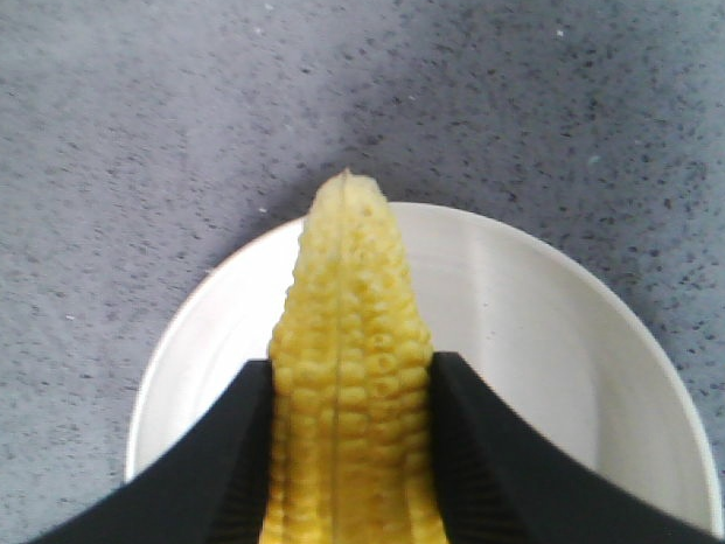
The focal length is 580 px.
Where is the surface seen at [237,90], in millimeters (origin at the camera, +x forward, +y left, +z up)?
(244, 53, 78)

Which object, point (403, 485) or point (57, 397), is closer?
point (403, 485)

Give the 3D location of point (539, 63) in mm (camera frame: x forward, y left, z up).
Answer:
(210, -64, 76)

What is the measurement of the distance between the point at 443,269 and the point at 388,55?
8.9 cm

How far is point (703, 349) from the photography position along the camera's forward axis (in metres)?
0.195

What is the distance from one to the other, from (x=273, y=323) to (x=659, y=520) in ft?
0.567

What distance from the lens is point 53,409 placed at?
10.41 inches

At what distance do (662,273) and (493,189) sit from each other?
0.063 meters

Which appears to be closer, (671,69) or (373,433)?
(373,433)

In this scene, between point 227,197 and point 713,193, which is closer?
point 713,193

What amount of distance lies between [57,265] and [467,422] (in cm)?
23.7

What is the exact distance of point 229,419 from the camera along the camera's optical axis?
0.090 metres

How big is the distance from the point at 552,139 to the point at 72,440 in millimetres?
239

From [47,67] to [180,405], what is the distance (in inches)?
6.89

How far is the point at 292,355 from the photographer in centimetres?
10.8

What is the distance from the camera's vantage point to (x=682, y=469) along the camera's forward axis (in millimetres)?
178

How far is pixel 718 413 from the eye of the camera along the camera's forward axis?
194 millimetres

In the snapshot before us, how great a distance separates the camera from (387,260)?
11.3 centimetres

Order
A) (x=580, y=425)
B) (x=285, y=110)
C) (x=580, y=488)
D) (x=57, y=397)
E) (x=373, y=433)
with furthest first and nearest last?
(x=57, y=397), (x=285, y=110), (x=580, y=425), (x=373, y=433), (x=580, y=488)

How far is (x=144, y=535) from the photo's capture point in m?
0.064

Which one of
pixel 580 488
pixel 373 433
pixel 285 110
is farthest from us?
pixel 285 110

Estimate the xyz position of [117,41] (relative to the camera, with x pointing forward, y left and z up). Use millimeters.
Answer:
(262, 113, 106)

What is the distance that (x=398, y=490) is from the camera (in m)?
0.103
